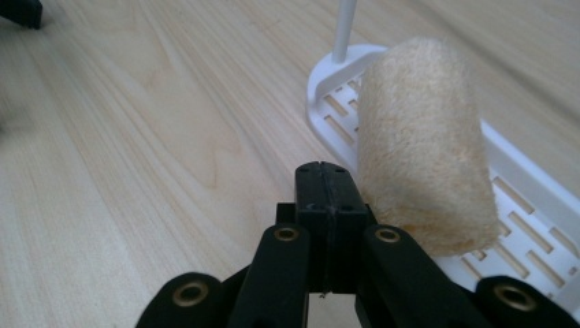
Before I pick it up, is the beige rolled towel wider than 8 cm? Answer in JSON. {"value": false}
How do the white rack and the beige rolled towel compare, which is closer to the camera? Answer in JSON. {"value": "beige rolled towel"}
